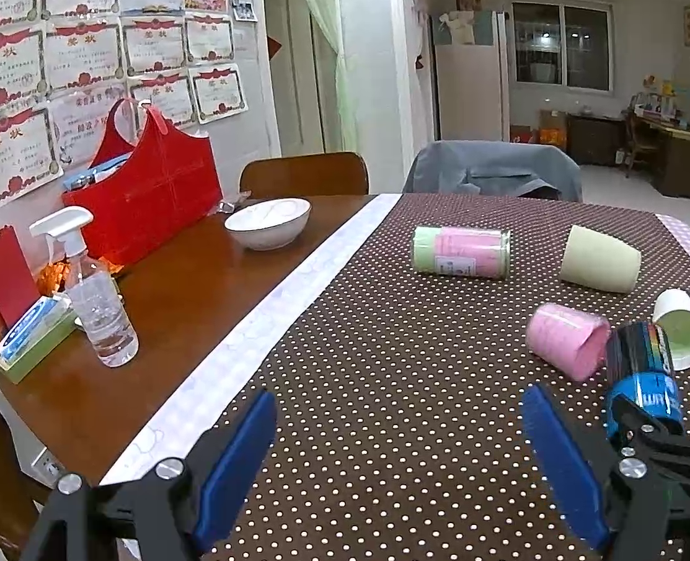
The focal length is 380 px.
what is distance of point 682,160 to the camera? It's 2504 mm away.
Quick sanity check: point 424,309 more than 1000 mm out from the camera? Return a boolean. False
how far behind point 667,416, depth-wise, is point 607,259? Something like 225 mm.
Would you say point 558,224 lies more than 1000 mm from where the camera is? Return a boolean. False
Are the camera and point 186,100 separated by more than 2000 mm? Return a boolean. False
